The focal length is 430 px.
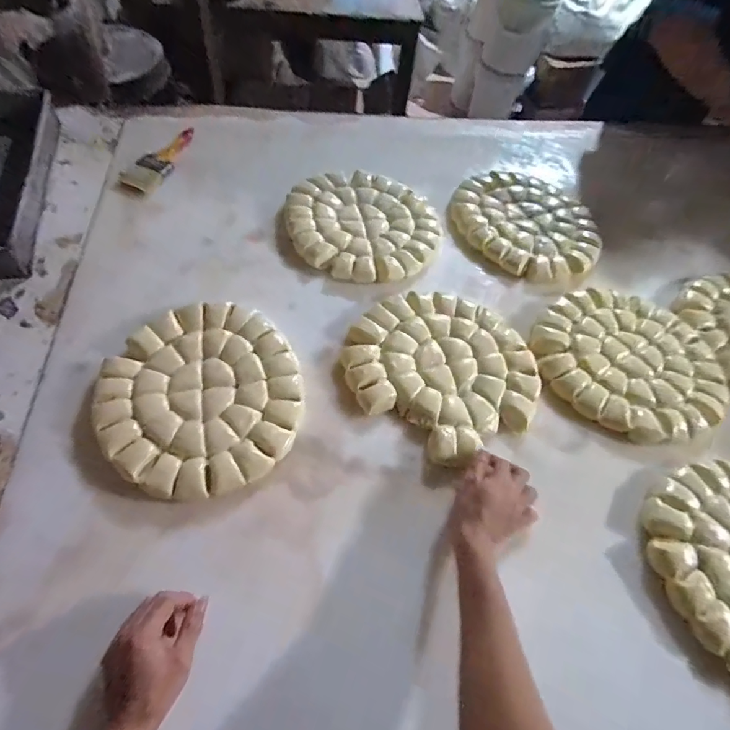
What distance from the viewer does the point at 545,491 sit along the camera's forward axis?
1.898ft

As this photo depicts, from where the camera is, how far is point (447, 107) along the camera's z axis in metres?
2.531

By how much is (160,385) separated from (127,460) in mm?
105

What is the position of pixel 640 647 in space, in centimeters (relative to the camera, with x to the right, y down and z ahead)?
(30.1, 30.9, 47.0)

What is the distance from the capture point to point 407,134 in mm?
895

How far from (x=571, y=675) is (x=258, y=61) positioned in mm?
2456

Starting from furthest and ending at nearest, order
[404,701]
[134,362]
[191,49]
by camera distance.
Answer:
[191,49] → [134,362] → [404,701]

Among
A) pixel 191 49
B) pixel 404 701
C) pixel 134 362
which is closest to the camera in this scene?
pixel 404 701

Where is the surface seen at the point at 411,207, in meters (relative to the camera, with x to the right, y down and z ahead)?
(0.086, -0.294, 0.807)

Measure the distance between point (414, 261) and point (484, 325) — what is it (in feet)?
0.540

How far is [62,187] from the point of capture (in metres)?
0.779

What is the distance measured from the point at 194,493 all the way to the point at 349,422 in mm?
213

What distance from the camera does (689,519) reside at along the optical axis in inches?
21.31

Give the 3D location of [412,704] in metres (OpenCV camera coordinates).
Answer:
(0.048, 0.347, 0.440)

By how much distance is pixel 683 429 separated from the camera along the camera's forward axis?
61.2cm

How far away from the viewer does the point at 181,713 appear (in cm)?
43.0

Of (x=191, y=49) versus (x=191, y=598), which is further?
(x=191, y=49)

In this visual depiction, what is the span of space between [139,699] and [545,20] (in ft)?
9.022

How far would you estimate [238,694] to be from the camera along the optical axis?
1.450 feet

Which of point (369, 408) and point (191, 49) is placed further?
point (191, 49)

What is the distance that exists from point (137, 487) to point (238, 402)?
154 millimetres

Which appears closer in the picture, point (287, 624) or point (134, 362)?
point (287, 624)

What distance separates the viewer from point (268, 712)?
1.431ft
